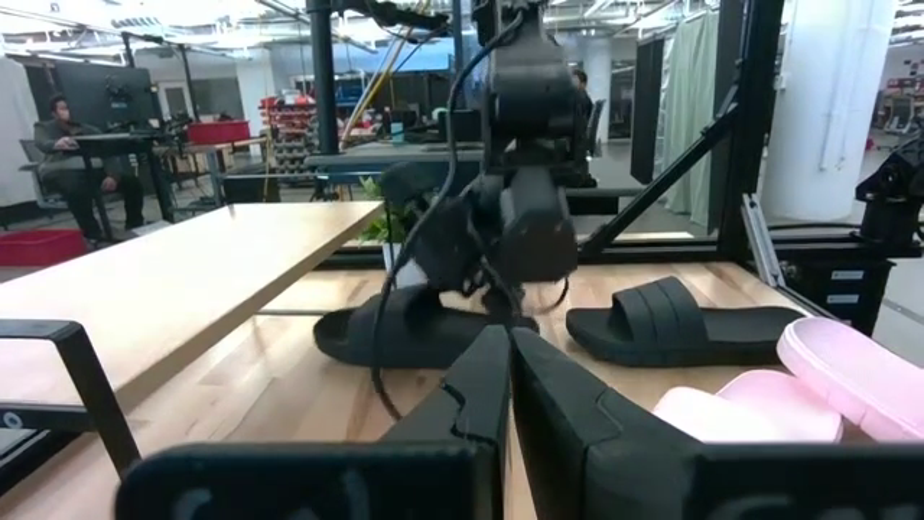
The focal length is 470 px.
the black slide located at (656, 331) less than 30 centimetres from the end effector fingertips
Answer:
No
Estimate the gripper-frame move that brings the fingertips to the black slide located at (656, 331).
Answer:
Right: 18.4 centimetres, then down: 17.2 centimetres, then forward: 33.0 centimetres
